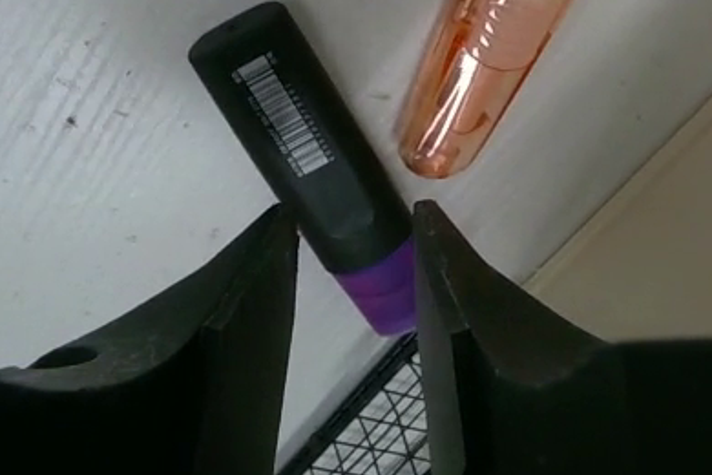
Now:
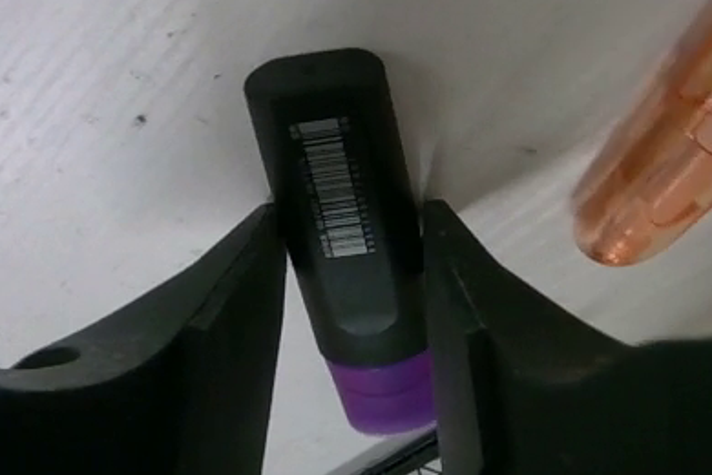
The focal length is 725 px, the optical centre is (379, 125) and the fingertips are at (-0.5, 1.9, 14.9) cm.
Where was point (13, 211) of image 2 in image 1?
out of view
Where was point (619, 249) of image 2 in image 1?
[440, 162]
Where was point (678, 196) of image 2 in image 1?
[471, 107]
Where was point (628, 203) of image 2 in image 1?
[437, 120]
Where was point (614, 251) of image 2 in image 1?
[436, 164]
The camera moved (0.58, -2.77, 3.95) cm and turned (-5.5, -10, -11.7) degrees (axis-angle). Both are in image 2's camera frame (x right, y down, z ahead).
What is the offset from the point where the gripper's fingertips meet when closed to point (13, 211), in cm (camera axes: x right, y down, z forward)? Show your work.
Same point in image 1: out of view, so can't triangulate
Estimated depth ~ 14.8 cm
Right of the camera = (x - centre x) * depth / focal length = (13 - 379) * 14.8 / 725 = -7.5 cm
Down from the camera = (y - centre y) * depth / focal length = (211 - 125) * 14.8 / 725 = 1.8 cm
Offset = (right, down, depth) - fingertips = (-7.5, 1.8, 14.8) - (-0.5, 1.9, 14.9) = (-7.0, -0.1, -0.1) cm
If I closed now, would that point be between the fingertips? no
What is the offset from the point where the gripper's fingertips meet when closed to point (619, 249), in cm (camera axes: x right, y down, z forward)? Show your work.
Same point in image 1: (440, 162)
Lens distortion: small
Corrected for the turn = (440, 162) rotated by (5.5, 10, 11.7) degrees = (568, 118)
Shift in y = 118 - 249 = -131 px
Pixels from centre = 118 - 125 = -7 px
Depth = (focal length * move down - pixels from centre * move ahead) / shift = (725 * (-2.77) - (-7) * 3.95) / (-131) = (-2008.25 - (-27.65)) / (-131) = -1980.6 / (-131) = 15.1 cm
Right of the camera = (x - centre x) * depth / focal length = (619 - 379) * 15.1 / 725 = 5.0 cm
Down from the camera = (y - centre y) * depth / focal length = (249 - 125) * 15.1 / 725 = 2.6 cm
Offset = (right, down, depth) - fingertips = (5.0, 2.6, 15.1) - (-0.5, 1.9, 14.9) = (5.5, 0.7, 0.2) cm
If I closed now, would that point be between the fingertips? no
